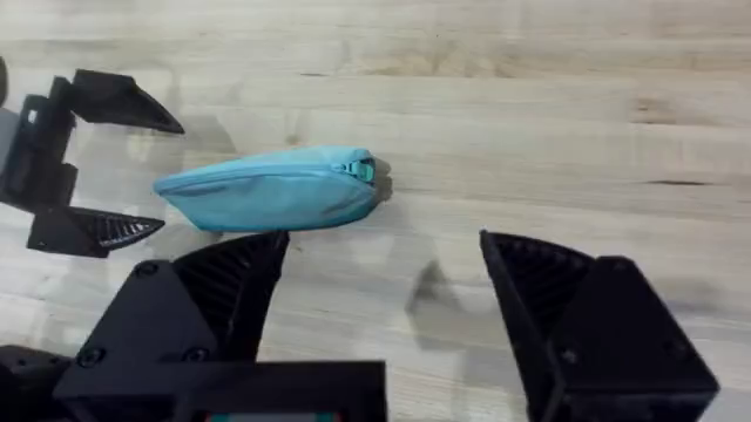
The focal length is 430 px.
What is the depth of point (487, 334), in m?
0.423
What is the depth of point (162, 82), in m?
0.573
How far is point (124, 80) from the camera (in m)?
0.413
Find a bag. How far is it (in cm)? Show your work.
Pixel: (298, 189)
Endpoints: (171, 203), (373, 181)
Size in the image = √((373 - 171)² + (203 - 181)²) = 203 px
Real size ≈ 21.0 cm
Distance = focal length × real size / size in the image = 430 × 21.0 / 203 = 44.5 cm
